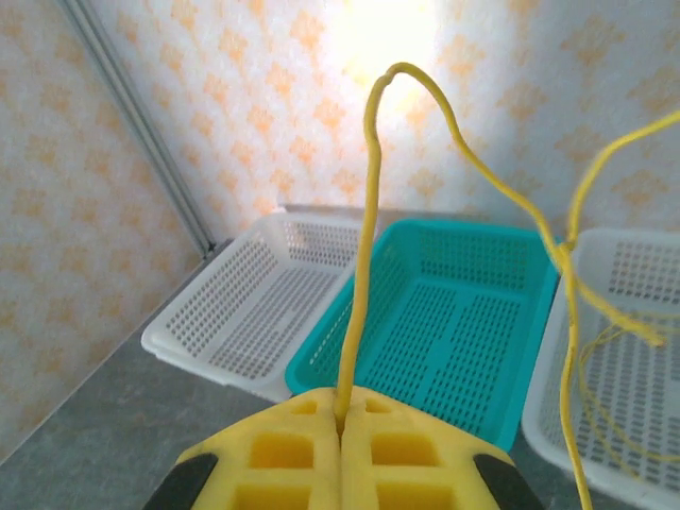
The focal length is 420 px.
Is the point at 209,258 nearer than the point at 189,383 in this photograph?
No

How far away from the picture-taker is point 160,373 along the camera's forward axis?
0.70 meters

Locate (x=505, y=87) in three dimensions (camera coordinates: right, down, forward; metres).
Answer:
(0.204, -0.208, 0.523)

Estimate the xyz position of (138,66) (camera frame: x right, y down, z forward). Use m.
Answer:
(-0.387, -0.348, 0.774)

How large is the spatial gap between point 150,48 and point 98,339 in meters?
0.56

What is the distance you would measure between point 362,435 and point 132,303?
0.93 meters

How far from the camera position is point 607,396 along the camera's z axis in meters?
0.48

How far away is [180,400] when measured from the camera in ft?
2.11

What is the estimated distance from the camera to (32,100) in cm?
68.5

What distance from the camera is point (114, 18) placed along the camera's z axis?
72.7 centimetres

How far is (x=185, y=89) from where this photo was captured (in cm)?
76.0

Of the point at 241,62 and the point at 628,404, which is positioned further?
the point at 241,62

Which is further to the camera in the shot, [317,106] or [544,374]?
[317,106]

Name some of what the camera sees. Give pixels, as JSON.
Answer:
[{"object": "yellow cable", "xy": [364, 234]}]

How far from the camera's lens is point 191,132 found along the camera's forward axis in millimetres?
825

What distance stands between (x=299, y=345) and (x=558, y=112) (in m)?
0.44

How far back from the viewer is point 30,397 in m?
0.72

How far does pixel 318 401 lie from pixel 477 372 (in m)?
0.52
